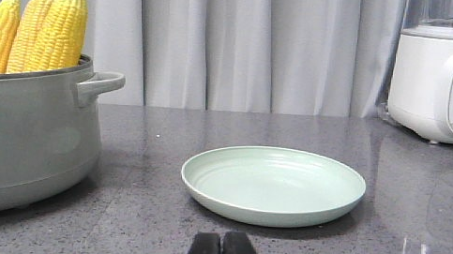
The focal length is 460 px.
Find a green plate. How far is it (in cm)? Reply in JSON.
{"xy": [274, 185], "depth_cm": 53.2}
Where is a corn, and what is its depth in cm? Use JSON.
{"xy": [27, 28], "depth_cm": 52.8}
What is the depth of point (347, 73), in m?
0.89
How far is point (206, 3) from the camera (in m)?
0.86
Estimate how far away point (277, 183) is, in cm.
53.5
